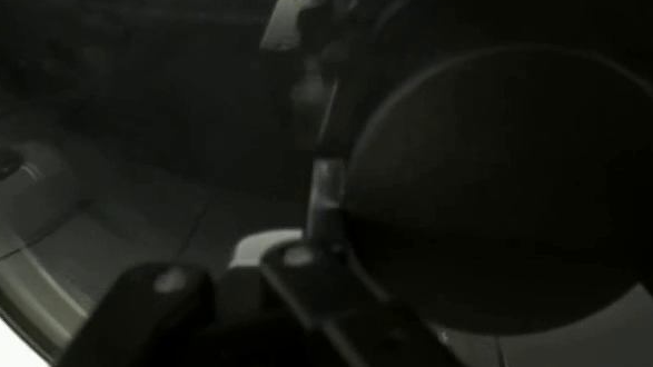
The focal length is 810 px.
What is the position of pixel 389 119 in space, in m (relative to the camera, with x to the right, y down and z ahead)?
(0.011, -0.011, 0.140)

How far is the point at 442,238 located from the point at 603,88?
0.124 ft

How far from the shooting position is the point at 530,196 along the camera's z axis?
0.141 metres

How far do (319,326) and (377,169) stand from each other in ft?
0.155

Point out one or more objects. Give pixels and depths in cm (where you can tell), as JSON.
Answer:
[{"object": "lid", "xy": [152, 2]}, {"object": "round knob", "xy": [508, 168], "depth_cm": 14.0}]

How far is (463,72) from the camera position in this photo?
0.136m

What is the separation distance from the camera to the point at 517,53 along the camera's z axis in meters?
0.135

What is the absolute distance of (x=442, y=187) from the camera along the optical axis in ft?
0.464

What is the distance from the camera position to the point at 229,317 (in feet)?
0.381

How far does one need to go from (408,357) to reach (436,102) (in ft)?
0.189

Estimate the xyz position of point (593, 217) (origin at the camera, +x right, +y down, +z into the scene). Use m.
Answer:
(0.046, 0.006, 0.142)

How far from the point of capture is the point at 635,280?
5.70 inches

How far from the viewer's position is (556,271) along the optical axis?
14.5cm

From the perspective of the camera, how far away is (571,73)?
0.135 metres

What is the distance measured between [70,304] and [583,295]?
14.6 centimetres
